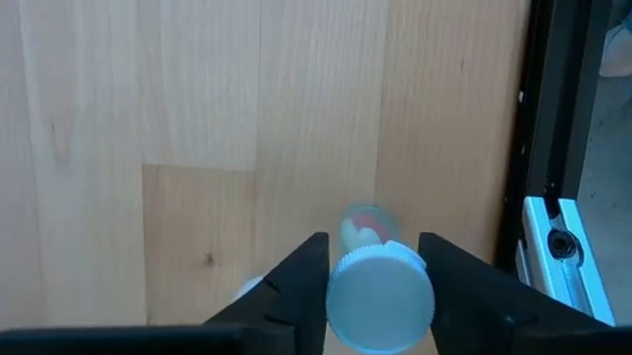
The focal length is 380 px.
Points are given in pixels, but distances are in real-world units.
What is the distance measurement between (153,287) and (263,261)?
0.168 feet

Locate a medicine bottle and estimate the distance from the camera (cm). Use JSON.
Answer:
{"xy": [382, 299], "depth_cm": 8.5}

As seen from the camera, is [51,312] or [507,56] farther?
[51,312]

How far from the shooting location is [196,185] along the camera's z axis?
158 mm

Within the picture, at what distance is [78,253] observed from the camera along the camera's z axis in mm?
169

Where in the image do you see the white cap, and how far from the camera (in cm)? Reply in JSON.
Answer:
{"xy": [338, 303], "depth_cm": 8.6}

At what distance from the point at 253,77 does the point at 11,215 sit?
124 mm

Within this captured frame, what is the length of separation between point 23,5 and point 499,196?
0.666ft

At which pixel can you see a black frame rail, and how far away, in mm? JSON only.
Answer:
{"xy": [550, 114], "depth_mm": 136}

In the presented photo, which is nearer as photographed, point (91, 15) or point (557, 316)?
point (557, 316)

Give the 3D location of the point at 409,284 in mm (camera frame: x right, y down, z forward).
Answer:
(21, 25, 84)

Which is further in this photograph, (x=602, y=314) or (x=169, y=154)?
(x=169, y=154)

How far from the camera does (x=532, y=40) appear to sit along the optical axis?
0.138 metres

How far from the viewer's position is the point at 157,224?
0.162 m

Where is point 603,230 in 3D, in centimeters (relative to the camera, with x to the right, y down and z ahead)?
(73.6, 13.5, 90.5)

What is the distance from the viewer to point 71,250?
0.169 meters

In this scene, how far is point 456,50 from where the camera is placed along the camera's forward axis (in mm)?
139

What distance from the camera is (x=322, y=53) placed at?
0.475ft

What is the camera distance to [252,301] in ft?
0.215

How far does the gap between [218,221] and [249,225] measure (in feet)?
0.044
